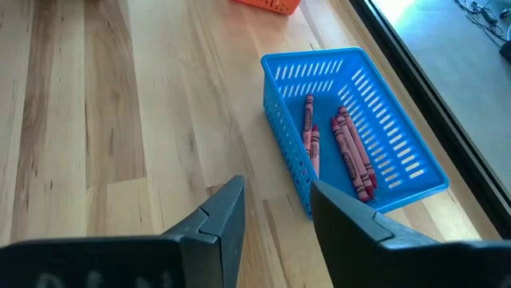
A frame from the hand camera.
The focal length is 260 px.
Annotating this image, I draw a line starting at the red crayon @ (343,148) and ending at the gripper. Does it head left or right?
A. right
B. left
B

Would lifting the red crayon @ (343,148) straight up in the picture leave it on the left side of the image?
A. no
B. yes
A

